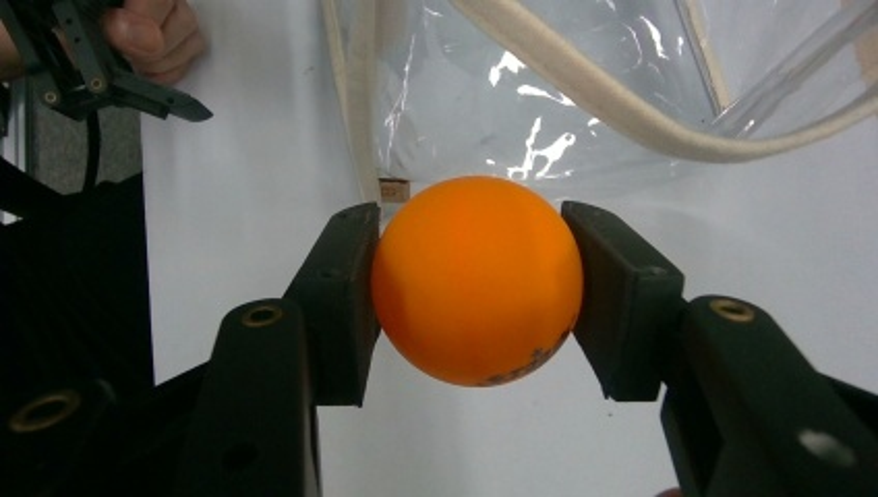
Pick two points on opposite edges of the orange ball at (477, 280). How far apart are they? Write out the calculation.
True size ≈ 4.4 cm
Edge pixels: (477, 177), (477, 384)
Size in pixels = 384 - 177 = 207 px
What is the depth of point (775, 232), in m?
0.281
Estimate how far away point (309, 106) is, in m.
0.322
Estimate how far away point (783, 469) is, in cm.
4.6
